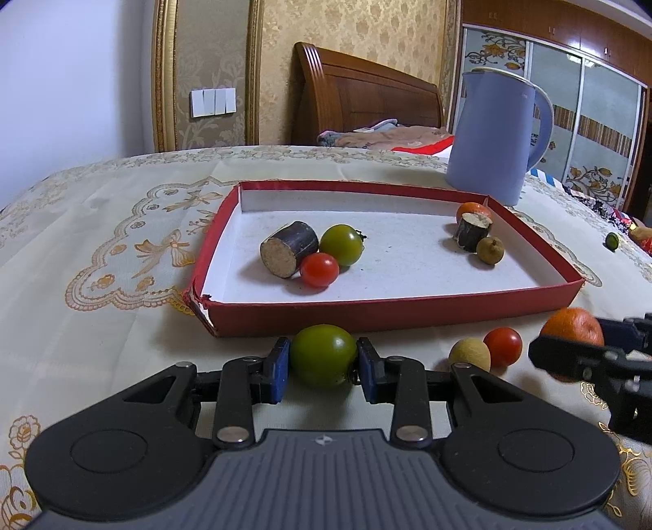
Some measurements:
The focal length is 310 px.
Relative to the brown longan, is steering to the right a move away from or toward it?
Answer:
toward
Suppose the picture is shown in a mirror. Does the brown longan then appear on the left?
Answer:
yes
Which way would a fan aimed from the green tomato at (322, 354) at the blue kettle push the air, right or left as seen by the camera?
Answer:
right
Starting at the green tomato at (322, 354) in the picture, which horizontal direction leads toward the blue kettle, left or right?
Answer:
right
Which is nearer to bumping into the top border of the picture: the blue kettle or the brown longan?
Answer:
the blue kettle
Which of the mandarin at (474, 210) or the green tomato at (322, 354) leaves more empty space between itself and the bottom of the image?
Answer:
the mandarin
